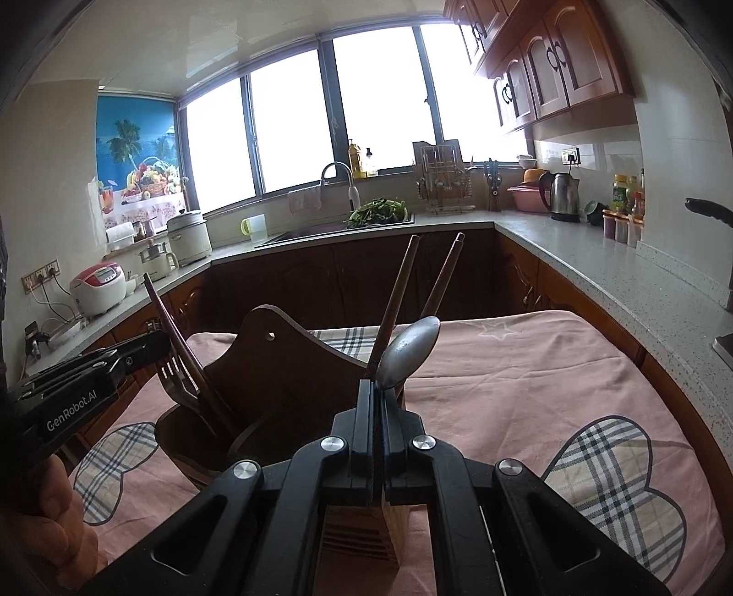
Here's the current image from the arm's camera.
<question>What's the depth to the metal spoon near (410, 353)? Don't use digits.</question>
<answer>Eleven centimetres</answer>
<question>What's nearer the camera in this picture, point (162, 164) or the holder near (275, 367)?</question>
<answer>The holder near (275, 367)</answer>
<question>Roughly how much farther back than point (280, 363) is point (203, 261)? Don't use digits.</question>
<answer>One hundred twenty centimetres</answer>
<question>Camera-wise, the fork near (177, 381) or point (325, 131), which is closer?</question>
<answer>The fork near (177, 381)</answer>
<question>Estimate how far from the lens point (439, 418) is. Don't use digits.</question>
<answer>Twenty-eight centimetres</answer>
